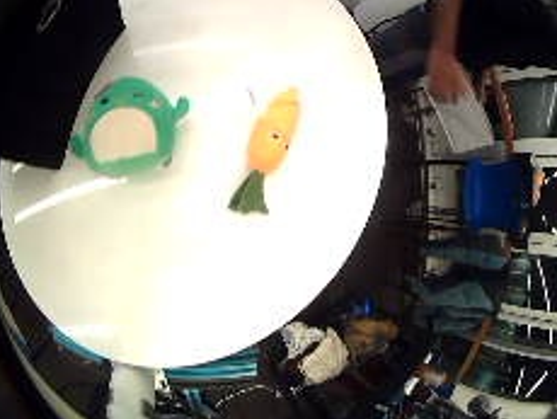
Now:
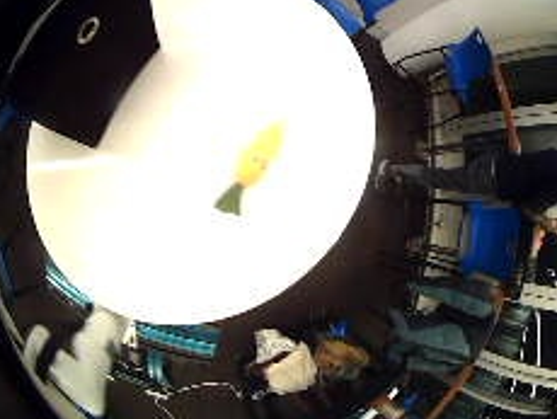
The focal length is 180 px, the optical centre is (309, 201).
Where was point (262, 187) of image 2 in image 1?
[283, 171]
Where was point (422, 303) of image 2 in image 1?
[432, 266]
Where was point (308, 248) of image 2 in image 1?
[343, 233]
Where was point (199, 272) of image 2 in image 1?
[228, 293]
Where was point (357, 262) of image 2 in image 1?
[365, 236]
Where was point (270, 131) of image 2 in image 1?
[285, 100]
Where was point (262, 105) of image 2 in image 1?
[264, 73]
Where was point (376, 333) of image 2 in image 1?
[394, 303]
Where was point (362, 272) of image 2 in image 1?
[371, 245]
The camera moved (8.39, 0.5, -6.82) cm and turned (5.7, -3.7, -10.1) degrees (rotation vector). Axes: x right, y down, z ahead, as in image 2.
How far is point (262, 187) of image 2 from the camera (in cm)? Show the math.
Same point in image 1: (283, 171)
Lens distortion: small
Corrected for the turn = (283, 171) rotated by (-5.7, 3.7, 10.1) degrees = (299, 186)
Parallax in x = 299 - 262 = 37 px
Pixels from centre = 299 - 309 = -10 px
Depth = (focal length · move right - pixels from centre · move ahead) / parallax = (180 · 8.39 - (-10) · (-6.82)) / 37 = (1510.2 - 68.2) / 37 = 1442 / 37 = 39.0 cm
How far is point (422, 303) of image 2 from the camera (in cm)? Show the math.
Same point in image 1: (432, 266)
Lens distortion: too large to triangulate
Estimated depth ≈ 188.3 cm
